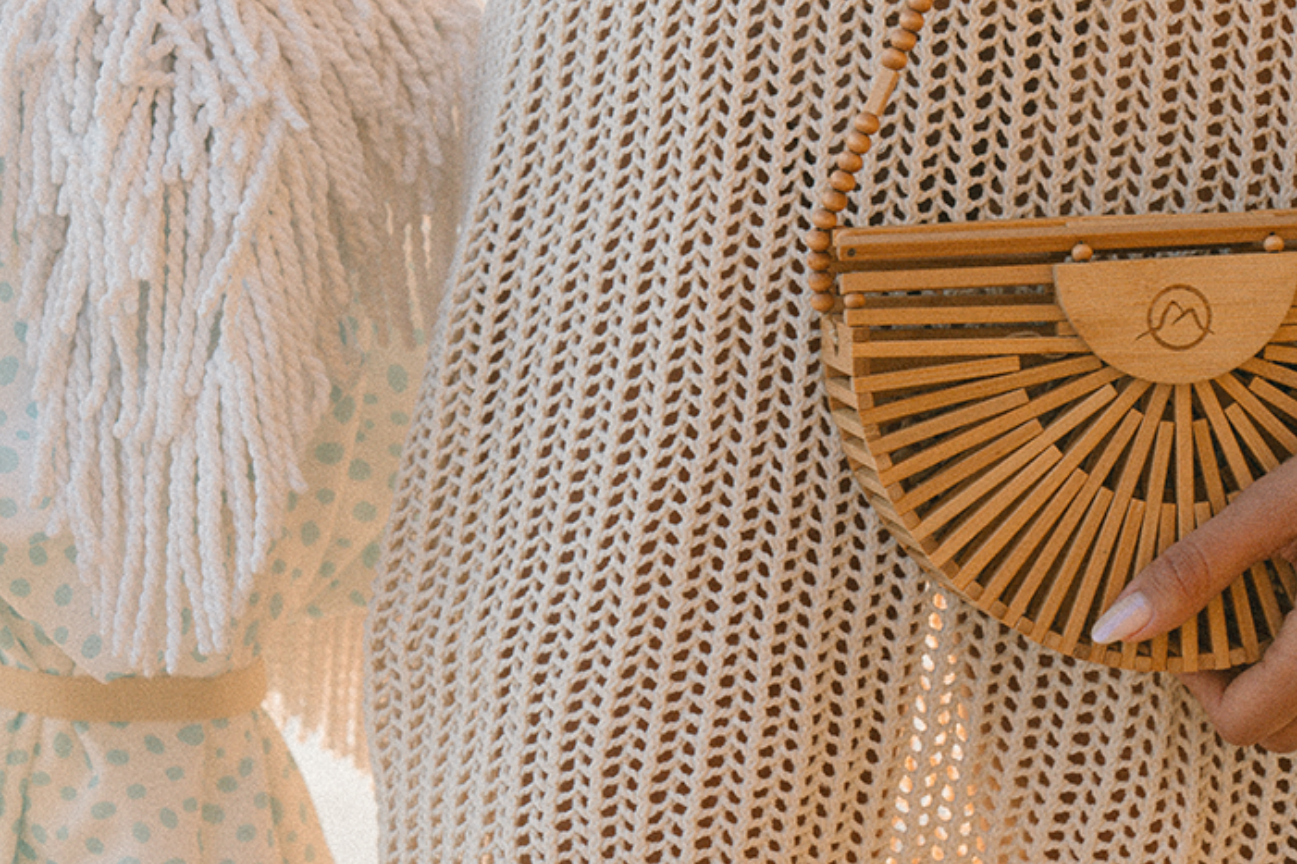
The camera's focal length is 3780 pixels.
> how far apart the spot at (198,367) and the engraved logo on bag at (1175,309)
Estimated: 0.37 m.
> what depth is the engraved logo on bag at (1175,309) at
That's 1.30 m.
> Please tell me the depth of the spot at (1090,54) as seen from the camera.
Approximately 1.32 m.
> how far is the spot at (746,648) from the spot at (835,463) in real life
Roughly 0.07 m.
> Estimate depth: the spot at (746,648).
1.33 m.
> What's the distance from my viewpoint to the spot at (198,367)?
It's about 1.41 m away.
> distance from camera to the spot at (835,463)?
About 1.33 m from the camera.
